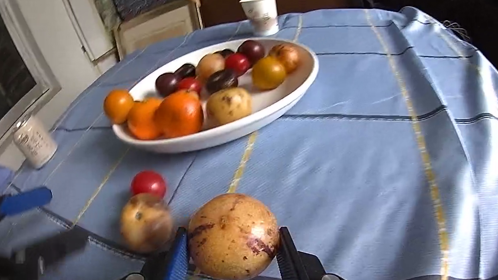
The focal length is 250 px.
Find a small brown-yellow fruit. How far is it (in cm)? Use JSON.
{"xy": [233, 233], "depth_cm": 10.2}
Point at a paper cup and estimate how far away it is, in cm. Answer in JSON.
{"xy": [260, 9], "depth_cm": 41.2}
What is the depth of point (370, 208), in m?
0.151
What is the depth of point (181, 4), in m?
1.158
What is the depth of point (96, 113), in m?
0.416
